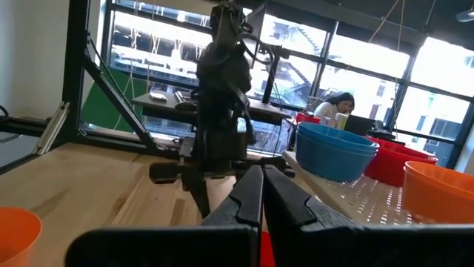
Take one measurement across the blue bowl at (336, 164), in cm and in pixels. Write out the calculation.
True size ≈ 9.6 cm
Edges: (296, 151), (363, 170)
Size in the image = √((363 - 296)² + (170 - 151)²) = 70 px
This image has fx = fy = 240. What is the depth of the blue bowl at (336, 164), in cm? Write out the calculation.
Distance from the camera = focal length × true size / size in the image = 240 × 9.6 / 70 = 32.9 cm
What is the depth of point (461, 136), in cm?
389.9
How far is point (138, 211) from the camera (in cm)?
42.3
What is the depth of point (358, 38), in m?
3.475
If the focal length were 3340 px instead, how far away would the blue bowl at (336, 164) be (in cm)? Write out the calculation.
Distance from the camera = focal length × true size / size in the image = 3340 × 9.6 / 70 = 458.1 cm
